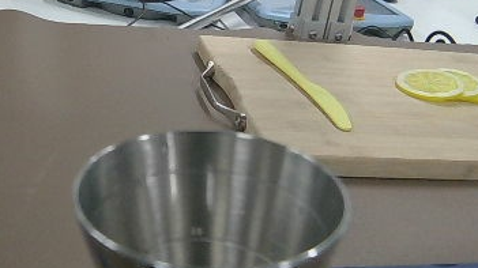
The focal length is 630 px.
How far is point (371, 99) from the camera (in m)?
0.55
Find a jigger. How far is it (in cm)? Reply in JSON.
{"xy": [211, 229], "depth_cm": 14.2}
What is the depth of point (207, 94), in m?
0.55
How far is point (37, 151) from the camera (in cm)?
43.9
